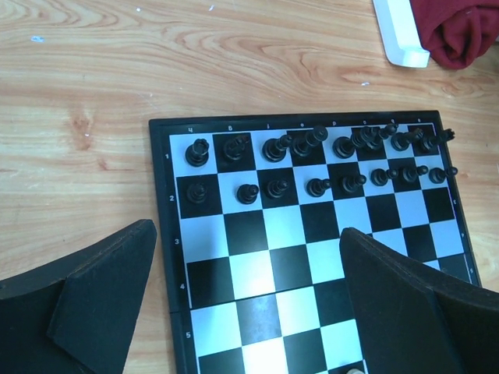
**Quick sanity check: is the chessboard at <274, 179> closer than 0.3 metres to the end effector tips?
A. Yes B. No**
A

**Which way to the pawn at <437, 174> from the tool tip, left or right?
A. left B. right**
B

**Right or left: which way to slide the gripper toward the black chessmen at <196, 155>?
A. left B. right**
A

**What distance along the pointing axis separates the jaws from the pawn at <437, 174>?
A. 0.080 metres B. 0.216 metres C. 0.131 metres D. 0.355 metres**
C

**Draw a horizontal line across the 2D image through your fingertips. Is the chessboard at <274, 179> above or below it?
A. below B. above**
B

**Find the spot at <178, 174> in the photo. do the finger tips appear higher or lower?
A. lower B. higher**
A

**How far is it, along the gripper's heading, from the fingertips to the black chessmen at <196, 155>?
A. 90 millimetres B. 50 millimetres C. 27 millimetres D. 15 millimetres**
A

